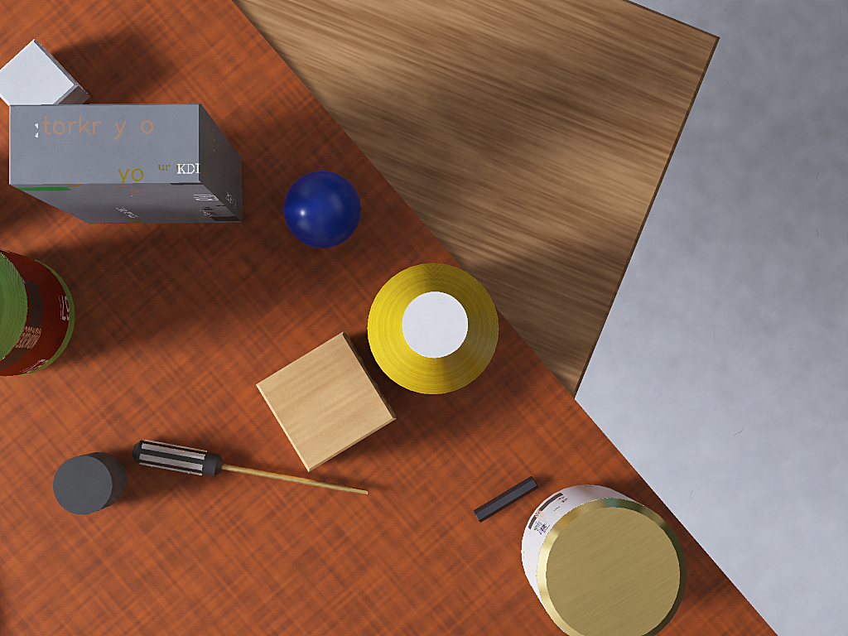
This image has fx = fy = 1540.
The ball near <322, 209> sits 83 cm from the camera.
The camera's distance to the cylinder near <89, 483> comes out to 82 cm.
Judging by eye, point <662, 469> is 175 cm from the camera.
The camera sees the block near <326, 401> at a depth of 81 cm.
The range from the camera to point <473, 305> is 73 cm.
